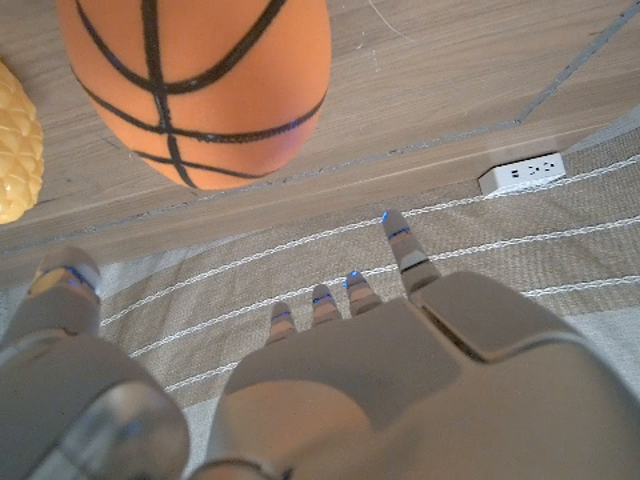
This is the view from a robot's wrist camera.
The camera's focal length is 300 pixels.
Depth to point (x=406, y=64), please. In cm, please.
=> Close to 27 cm.
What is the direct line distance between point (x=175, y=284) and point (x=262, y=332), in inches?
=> Roughly 10 in.
